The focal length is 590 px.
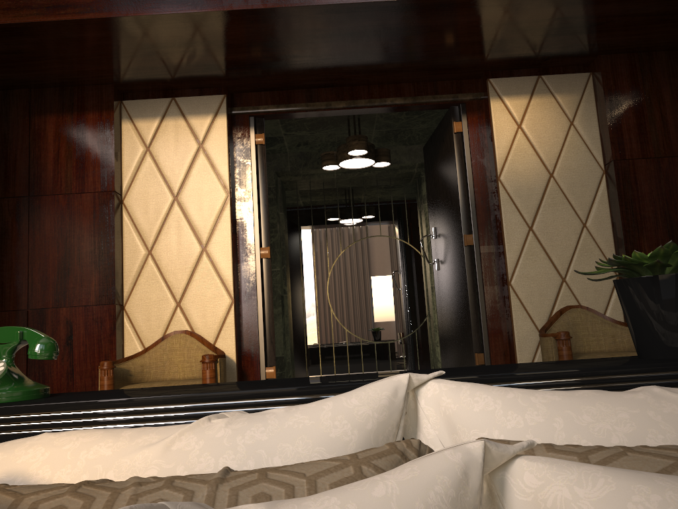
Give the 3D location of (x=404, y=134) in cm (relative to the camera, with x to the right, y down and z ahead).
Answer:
(52, -95, 468)

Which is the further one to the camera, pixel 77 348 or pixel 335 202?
pixel 335 202

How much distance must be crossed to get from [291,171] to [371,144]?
103cm

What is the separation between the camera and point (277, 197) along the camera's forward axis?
4.93 metres

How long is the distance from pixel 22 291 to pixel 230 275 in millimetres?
1082

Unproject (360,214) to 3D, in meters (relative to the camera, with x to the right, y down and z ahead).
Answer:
(0.19, -0.35, 5.20)

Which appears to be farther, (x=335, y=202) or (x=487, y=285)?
(x=335, y=202)

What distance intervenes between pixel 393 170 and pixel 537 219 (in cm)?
199

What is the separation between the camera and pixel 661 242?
3121 millimetres

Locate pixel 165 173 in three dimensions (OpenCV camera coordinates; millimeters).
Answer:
(-964, -452, 3269)

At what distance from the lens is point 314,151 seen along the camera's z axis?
494 centimetres

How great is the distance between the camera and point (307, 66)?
3.20 meters

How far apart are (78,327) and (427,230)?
291 centimetres

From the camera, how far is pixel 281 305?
188 inches

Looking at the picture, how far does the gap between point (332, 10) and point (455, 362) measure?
2204mm

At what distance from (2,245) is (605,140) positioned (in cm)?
332

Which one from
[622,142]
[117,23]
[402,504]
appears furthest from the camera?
[622,142]

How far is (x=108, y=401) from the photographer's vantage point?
924 mm

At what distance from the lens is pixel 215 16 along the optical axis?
2.65 m

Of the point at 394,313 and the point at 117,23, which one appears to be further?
the point at 394,313

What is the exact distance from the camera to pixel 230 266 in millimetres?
3201

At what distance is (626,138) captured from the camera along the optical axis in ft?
10.5

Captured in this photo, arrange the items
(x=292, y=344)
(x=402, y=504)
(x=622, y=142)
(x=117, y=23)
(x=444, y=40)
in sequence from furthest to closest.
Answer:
(x=292, y=344)
(x=622, y=142)
(x=444, y=40)
(x=117, y=23)
(x=402, y=504)
